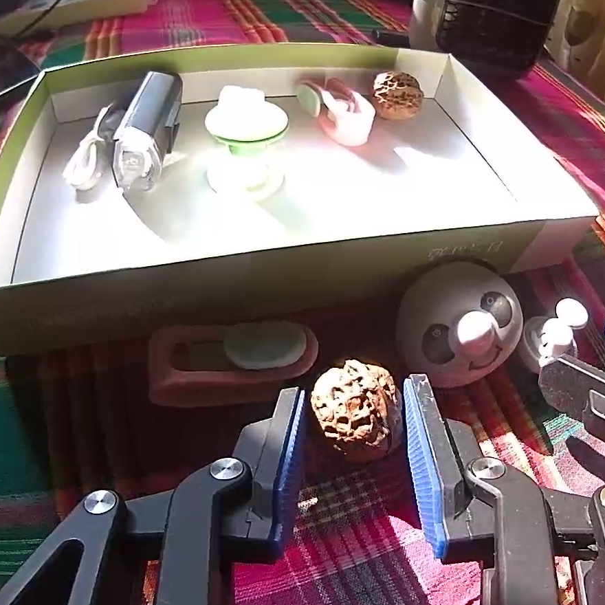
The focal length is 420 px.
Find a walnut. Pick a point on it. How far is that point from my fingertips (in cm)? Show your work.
Where the fingertips would meet: pixel (354, 390), depth ≈ 13.1 cm
Walnut: pixel (353, 400), depth ≈ 11.0 cm
Forward = object depth - fingertip depth = 11.0 - 13.1 = -2.1 cm
Right of the fingertips ≈ 0.0 cm
Down from the fingertips ≈ -0.3 cm
Straight-line distance = √(forward² + right² + down²) = √((-2.1)² + 0.0² + (-0.3)²) = 2.1 cm
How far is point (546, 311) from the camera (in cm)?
17.2
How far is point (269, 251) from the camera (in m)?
0.113
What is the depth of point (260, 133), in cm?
15.4
